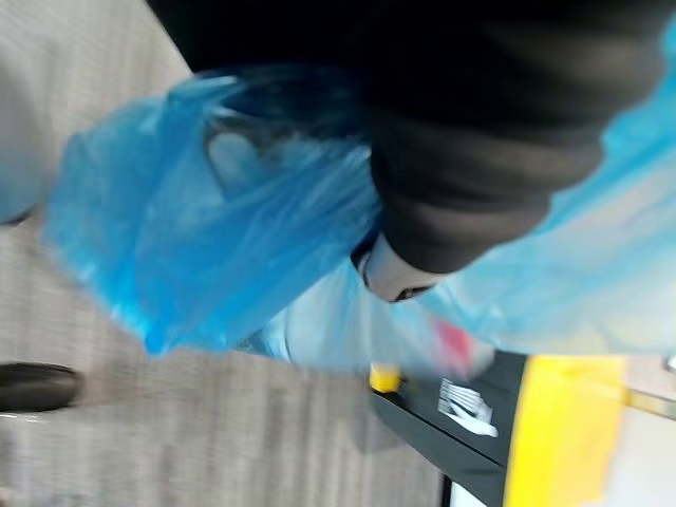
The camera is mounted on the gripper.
In this picture, how far from the camera is the point at <275, 92> in m? Answer in a sentence.
The range from the camera to the point at <275, 92> is 0.084 m.
In this picture, how far from the camera is the point at <522, 228> in m? Answer in a sentence.
The range from the camera to the point at <522, 228> is 0.063 m.
In this picture, how far from the camera is the point at <336, 194> in m? Answer in a sentence.
The range from the camera to the point at <336, 194> is 0.099 m.
In this picture, how far from the camera is the point at <228, 111> in m? Answer in a sentence.
The range from the camera to the point at <228, 111> is 0.096 m.
In this picture, how far from the camera is the point at <345, 231> in m? Answer in a sentence.
The range from the camera to the point at <345, 231> is 0.102 m.
In this picture, how far from the camera is the point at <642, 204> in m? Answer in a sentence.
The range from the camera to the point at <642, 204> is 0.117 m.
what depth is the point at <306, 90> at
(in m) Tell me briefly.
The scene depth at the point at <306, 90> is 0.082 m.
